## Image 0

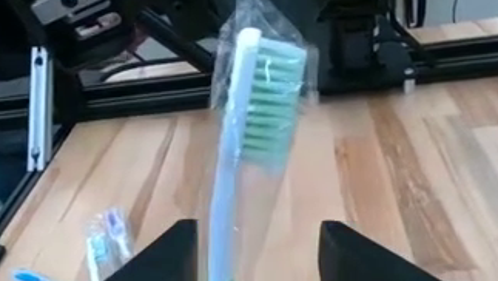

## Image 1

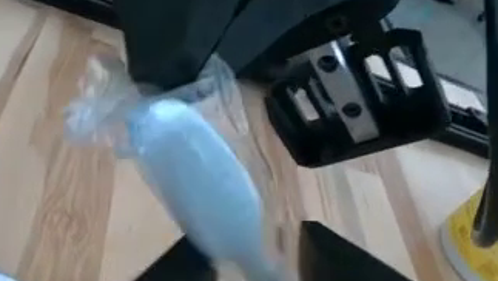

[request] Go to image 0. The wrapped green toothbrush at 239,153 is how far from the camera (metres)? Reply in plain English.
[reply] 0.117m.
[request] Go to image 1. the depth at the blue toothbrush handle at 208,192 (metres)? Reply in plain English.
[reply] The camera is 0.078m from the blue toothbrush handle at 208,192.
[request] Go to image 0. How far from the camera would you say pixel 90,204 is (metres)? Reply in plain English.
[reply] Roughly 0.484m from the viewpoint.
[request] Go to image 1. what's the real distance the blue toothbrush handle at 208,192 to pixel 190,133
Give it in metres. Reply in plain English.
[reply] Just about 0.010m.
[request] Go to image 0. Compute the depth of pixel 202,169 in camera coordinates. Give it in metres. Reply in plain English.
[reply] Roughly 0.511m from the viewpoint.
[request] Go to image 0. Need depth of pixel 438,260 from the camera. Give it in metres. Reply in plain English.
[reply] The depth is 0.367m.
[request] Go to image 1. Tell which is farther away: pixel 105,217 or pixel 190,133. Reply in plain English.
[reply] The more distant is pixel 105,217.
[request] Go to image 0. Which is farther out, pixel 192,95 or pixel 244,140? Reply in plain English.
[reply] Pixel 192,95 is further.
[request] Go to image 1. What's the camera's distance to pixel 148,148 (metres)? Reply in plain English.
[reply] It's roughly 0.073m from the lens.
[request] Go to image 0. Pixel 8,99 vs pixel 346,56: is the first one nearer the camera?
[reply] no
